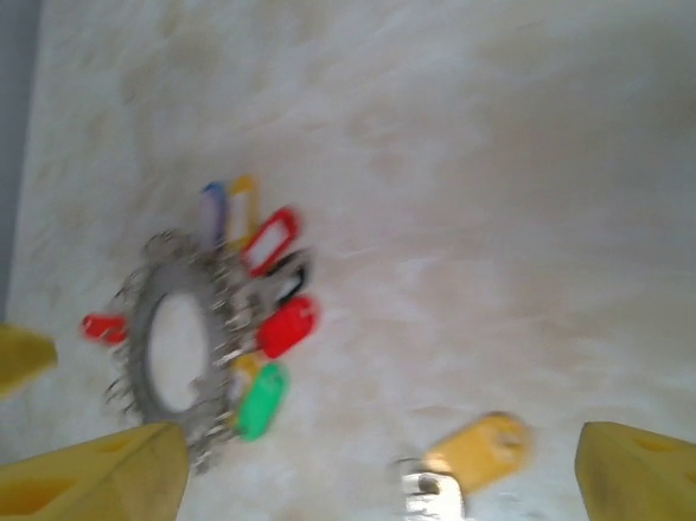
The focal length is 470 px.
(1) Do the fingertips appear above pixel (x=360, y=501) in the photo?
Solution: Yes
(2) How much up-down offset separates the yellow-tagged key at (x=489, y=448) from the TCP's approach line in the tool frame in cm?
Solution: 6.9 centimetres down
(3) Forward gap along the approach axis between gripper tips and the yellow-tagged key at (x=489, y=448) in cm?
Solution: 6.4 centimetres
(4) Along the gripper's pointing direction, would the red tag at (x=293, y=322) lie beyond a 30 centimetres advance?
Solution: No
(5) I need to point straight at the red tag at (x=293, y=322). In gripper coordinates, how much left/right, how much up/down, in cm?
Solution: 4.7 centimetres left, 6.5 centimetres down
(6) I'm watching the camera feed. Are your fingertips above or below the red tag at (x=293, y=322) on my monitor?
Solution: Below
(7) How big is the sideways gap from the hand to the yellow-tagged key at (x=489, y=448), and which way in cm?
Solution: 4.2 centimetres right
